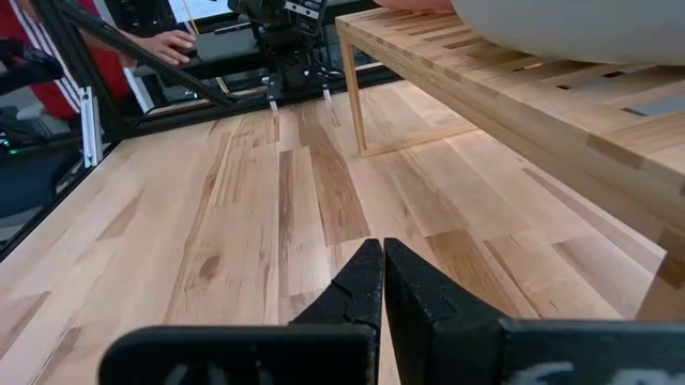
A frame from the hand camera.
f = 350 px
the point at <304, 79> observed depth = 690mm
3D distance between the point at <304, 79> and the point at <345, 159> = 304mm
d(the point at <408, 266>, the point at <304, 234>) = 270mm
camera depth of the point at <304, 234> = 345mm
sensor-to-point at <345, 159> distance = 462mm
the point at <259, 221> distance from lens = 376mm
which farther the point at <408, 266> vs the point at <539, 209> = the point at <539, 209>
